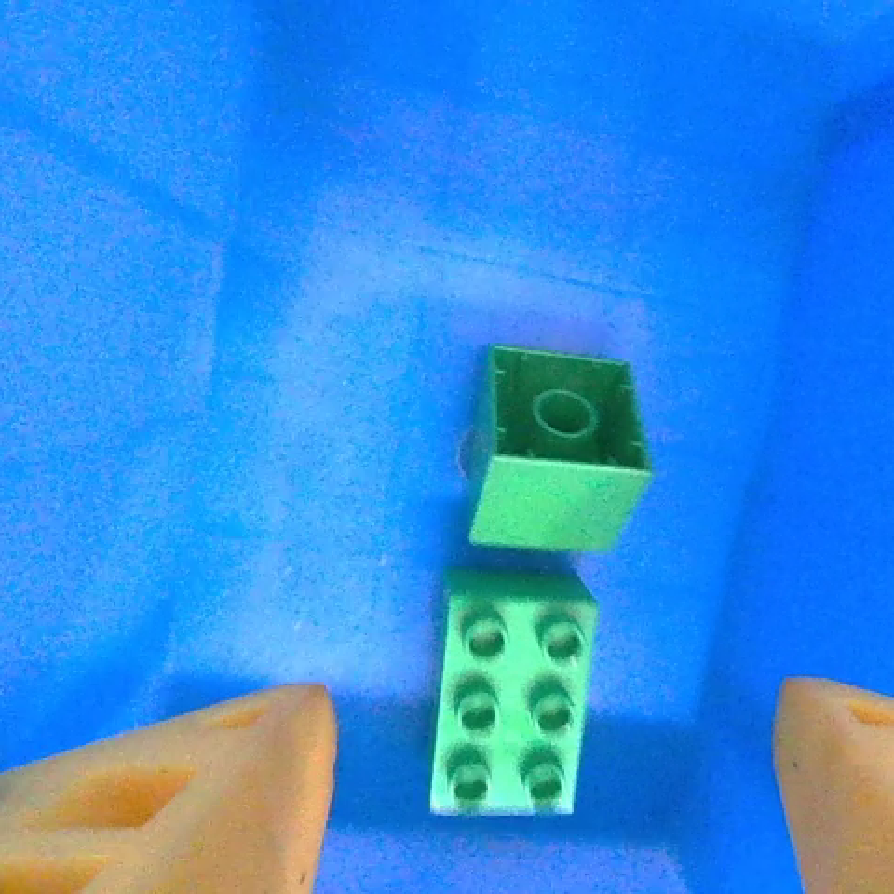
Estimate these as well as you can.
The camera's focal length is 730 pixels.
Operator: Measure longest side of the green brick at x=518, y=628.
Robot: Maybe 2.0 inches.
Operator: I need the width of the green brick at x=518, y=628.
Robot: Something like 1.2 inches.
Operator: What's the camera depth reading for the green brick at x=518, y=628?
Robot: Around 6.0 inches.
